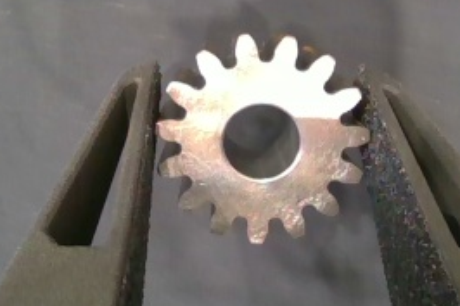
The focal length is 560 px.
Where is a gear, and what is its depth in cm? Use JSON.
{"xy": [261, 83], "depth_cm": 11.4}
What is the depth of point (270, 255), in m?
0.164
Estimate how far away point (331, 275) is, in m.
0.164
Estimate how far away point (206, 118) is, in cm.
11.3
